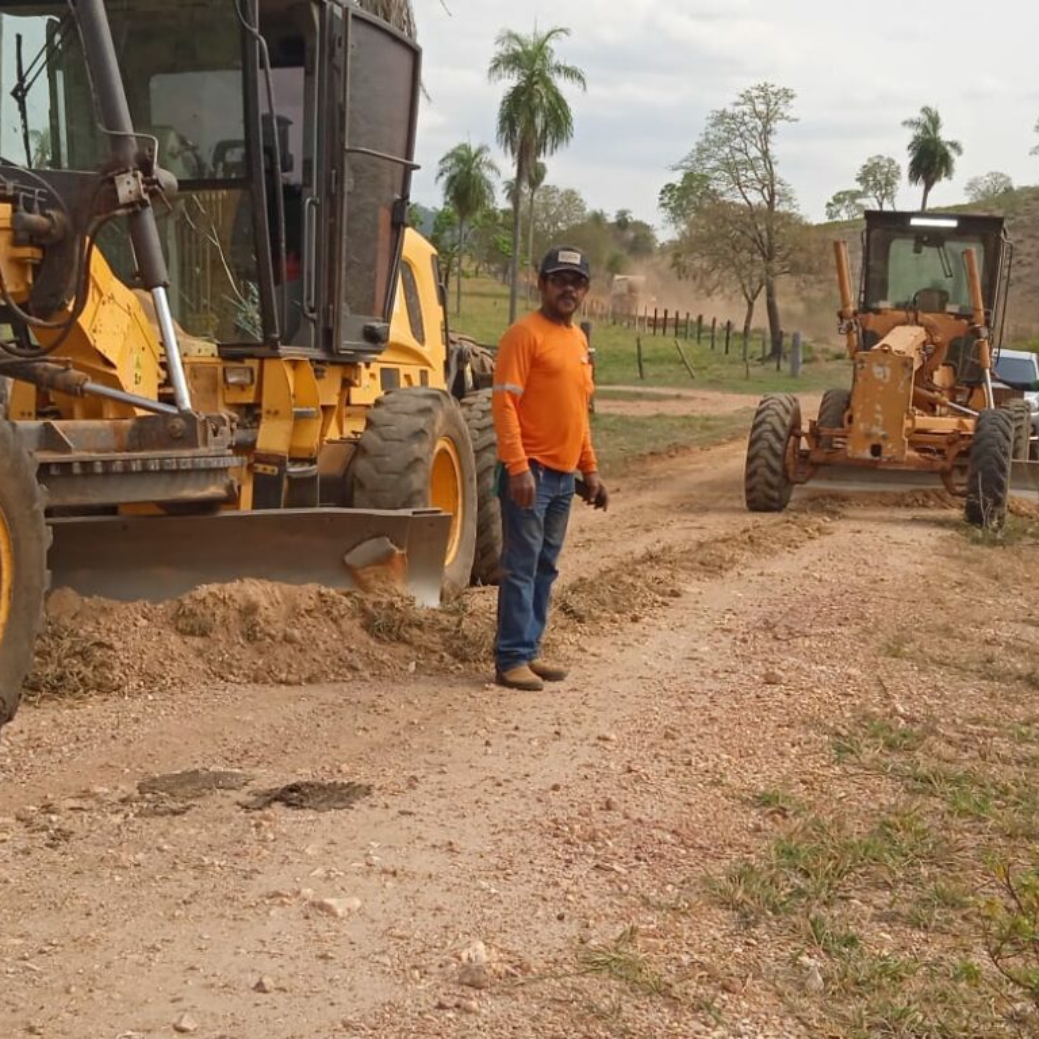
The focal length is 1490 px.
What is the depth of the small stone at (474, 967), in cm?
345.7
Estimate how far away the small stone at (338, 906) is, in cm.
381.4
